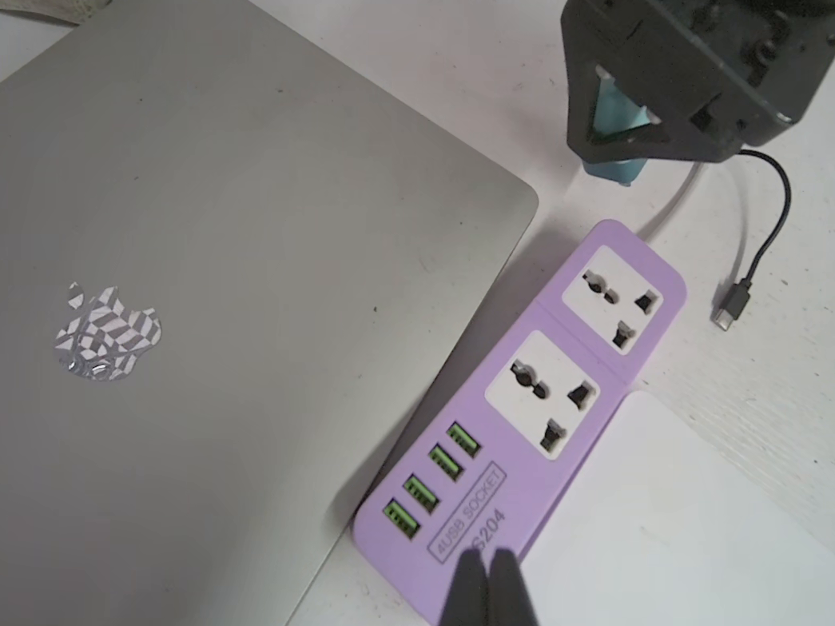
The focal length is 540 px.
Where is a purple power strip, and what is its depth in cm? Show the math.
Location: (478, 482)
Opposite edges: (394, 585), (665, 264)
Size in pixels = √((665 - 394)² + (585 - 264)²) = 420 px
Physical size ≈ 14.6 cm
Depth = focal length × physical size / size in pixels = 540 × 14.6 / 420 = 18.8 cm
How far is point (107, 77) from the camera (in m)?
0.227
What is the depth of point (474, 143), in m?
0.276
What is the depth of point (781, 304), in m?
0.263
